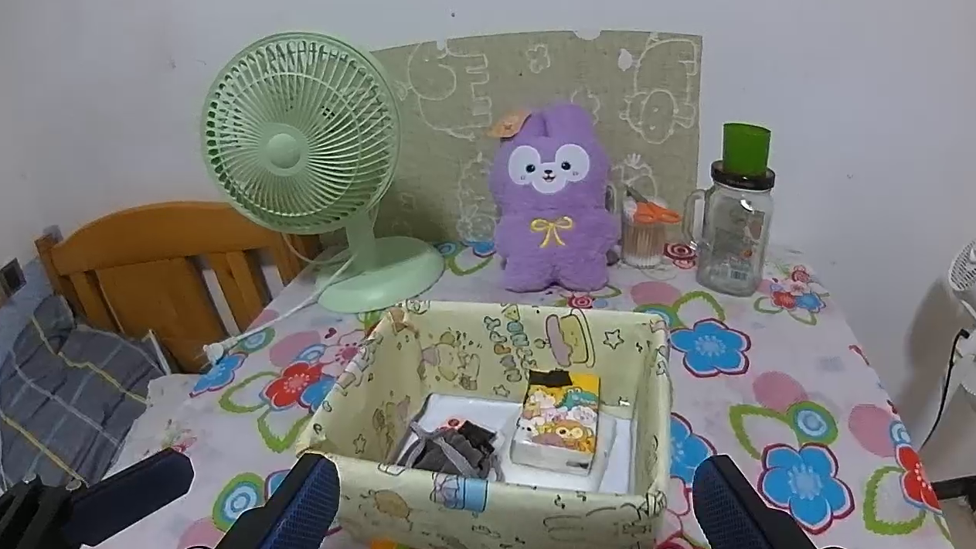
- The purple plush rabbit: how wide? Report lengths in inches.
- Maybe 4.8 inches.
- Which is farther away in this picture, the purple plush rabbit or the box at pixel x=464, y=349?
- That would be the purple plush rabbit.
